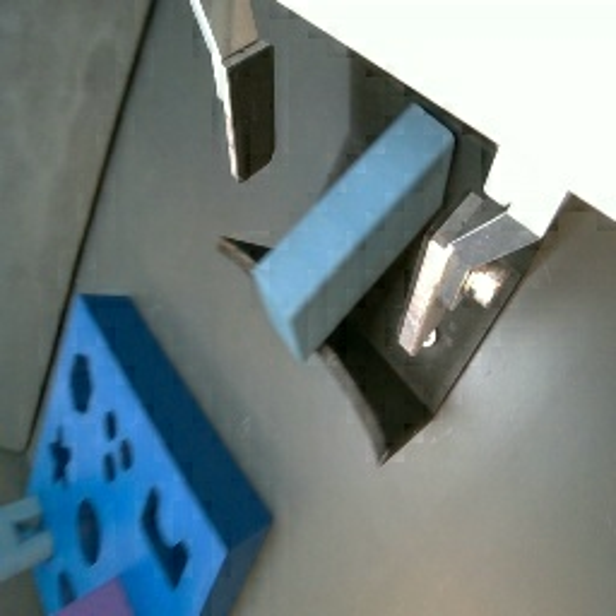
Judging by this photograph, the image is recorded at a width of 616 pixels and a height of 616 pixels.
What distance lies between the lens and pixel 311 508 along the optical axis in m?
0.26

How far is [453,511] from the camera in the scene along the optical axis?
20.7 centimetres

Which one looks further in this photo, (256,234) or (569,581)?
(256,234)

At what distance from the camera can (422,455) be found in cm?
21.7

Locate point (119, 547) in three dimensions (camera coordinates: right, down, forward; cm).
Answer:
(-14.6, 14.3, 30.0)

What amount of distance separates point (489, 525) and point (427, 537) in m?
0.04

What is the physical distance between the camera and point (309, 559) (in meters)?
0.26

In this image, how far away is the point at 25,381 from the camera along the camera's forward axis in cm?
47.1

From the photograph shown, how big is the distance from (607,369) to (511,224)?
0.405ft

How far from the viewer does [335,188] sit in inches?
6.69

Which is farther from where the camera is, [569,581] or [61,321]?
[61,321]

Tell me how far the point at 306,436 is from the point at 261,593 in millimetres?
103

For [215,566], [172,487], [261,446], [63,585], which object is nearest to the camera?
[215,566]

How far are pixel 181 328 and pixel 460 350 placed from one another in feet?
0.77

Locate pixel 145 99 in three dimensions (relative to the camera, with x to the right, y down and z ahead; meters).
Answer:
(-0.153, -0.156, 0.369)

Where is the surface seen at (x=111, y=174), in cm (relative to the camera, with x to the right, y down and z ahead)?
(-20.2, -10.9, 40.1)

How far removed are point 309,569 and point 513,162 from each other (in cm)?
23.8

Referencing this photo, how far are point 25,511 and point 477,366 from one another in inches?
16.66

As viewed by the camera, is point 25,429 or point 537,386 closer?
point 537,386

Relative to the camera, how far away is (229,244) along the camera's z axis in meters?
0.20

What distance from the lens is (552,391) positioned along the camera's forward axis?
18.2 cm

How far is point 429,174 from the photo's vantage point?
0.569 ft

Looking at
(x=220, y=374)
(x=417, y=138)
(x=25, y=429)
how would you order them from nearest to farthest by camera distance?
(x=417, y=138), (x=220, y=374), (x=25, y=429)
